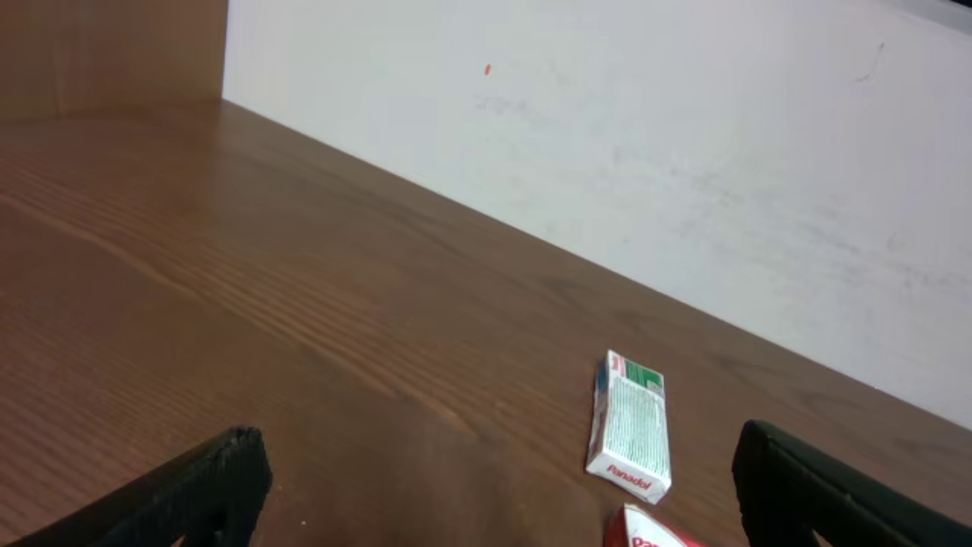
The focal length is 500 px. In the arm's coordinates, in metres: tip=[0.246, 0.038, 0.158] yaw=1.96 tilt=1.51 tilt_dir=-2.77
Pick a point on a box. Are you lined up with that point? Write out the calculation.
Box: pixel (632, 427)
Spot straight below the gripper: below the image
Gap right in the image ≈ 0.154 m
Gap up in the image ≈ 0.175 m
Image right, in the arm's axes = (cos(yaw), sin(yaw)) = (cos(1.96), sin(1.96)) = (-0.379, 0.925)
Image up, in the arm's axes = (-sin(yaw), cos(yaw)) = (-0.925, -0.379)
Move = gap right × image right + gap up × image up = 0.154 × (-0.379, 0.925) + 0.175 × (-0.925, -0.379) = (-0.220, 0.076) m
New position = tip + move = (0.246, 0.038) + (-0.220, 0.076) = (0.026, 0.114) m
Length of the move = √((-0.220)² + 0.076²) = 0.233 m
Lined up (within 0.02 m)? 0.233 ≥ 0.02, so no
